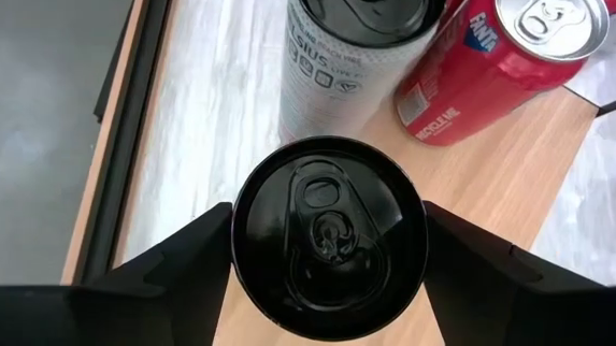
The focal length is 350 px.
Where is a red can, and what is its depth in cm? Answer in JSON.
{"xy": [501, 49], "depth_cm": 16.6}
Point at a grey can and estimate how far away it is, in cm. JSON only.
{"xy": [361, 39], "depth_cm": 11.8}
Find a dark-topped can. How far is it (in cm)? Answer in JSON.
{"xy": [329, 238], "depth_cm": 9.3}
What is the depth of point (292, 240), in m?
0.094
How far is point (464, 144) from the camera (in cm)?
27.2
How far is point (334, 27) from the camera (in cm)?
11.9
